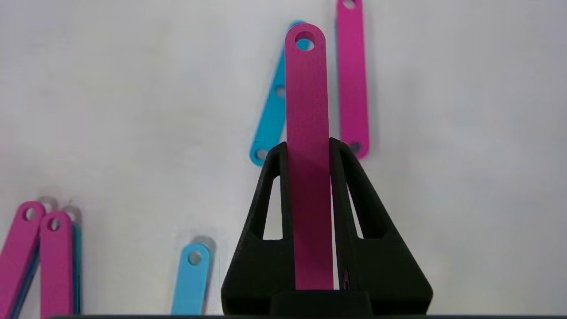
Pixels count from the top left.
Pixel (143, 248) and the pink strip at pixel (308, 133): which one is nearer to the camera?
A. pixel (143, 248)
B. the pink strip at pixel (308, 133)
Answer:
B
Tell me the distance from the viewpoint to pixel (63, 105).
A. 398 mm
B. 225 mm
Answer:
B
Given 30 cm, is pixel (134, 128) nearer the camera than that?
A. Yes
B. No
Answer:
A
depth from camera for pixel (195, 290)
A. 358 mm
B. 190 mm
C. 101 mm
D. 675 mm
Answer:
B
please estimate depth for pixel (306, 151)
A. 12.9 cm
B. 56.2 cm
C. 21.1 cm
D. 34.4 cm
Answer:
A
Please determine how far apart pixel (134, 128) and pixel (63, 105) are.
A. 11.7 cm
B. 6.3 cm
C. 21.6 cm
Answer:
B
